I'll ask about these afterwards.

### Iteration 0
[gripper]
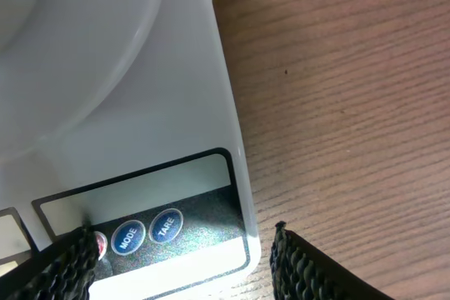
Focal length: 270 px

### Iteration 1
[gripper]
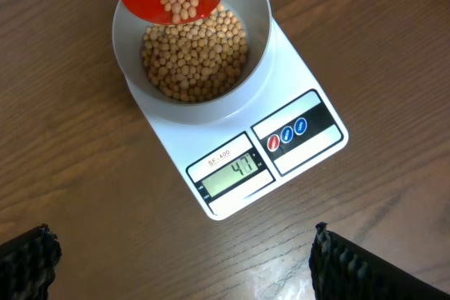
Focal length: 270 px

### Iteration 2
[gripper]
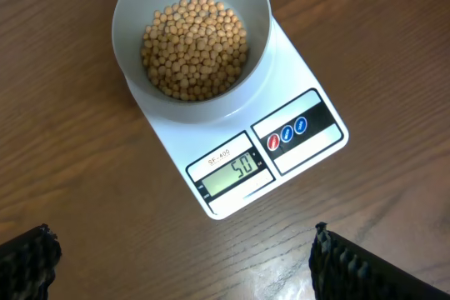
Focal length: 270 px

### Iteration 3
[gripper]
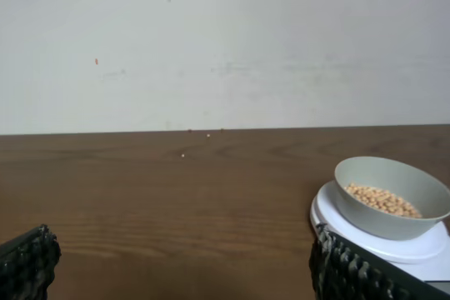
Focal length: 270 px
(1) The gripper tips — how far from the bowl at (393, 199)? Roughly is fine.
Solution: Roughly 38 centimeters.
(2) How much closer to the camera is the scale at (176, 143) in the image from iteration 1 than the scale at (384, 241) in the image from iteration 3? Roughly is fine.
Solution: 4 centimeters.
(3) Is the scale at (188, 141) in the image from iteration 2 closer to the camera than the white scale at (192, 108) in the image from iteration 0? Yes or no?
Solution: No.
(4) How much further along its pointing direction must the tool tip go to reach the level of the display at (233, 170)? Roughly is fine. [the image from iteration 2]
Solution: Roughly 15 centimeters.
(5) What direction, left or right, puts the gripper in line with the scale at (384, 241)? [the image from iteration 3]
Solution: Right.
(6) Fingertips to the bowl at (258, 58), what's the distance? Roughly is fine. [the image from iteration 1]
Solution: Roughly 16 centimeters.
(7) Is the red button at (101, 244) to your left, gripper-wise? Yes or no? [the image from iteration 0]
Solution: Yes.
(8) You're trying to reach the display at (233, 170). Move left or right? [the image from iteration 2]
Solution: Right.
